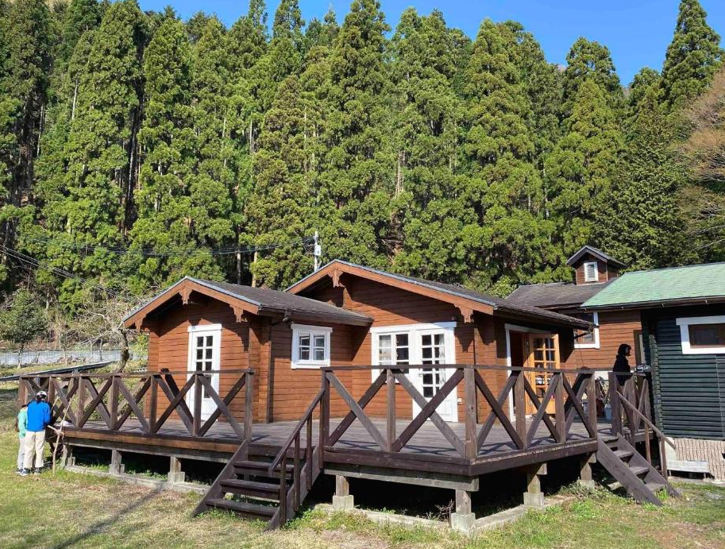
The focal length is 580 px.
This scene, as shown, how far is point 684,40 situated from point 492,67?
10308 millimetres

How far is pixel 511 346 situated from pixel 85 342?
19.3 metres

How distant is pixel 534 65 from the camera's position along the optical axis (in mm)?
36867

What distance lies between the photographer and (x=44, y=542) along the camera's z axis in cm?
633

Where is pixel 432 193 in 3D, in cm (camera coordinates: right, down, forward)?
(370, -429, 3049)

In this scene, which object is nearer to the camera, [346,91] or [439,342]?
[439,342]

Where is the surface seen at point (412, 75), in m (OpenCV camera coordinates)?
(2.94, -11.73, 33.92)

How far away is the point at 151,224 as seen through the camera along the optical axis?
1185 inches

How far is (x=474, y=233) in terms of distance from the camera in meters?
28.8

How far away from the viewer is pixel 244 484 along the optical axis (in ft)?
24.3

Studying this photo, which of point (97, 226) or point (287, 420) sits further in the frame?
point (97, 226)

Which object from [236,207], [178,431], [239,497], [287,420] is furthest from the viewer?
[236,207]

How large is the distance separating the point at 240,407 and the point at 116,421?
2.58 m

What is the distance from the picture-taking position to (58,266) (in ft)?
97.7

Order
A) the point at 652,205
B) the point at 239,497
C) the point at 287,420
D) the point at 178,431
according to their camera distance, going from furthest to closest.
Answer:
the point at 652,205, the point at 287,420, the point at 178,431, the point at 239,497

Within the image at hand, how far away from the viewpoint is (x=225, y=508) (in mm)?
7254

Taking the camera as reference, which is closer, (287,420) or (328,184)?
(287,420)

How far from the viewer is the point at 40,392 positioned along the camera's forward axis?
1138 cm

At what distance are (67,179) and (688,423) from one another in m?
31.2

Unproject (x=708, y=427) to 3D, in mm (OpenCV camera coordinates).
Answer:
(6326, 2786, 10511)

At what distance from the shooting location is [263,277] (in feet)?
94.2

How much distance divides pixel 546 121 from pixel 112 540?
110ft

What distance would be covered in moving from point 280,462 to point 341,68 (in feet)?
98.7
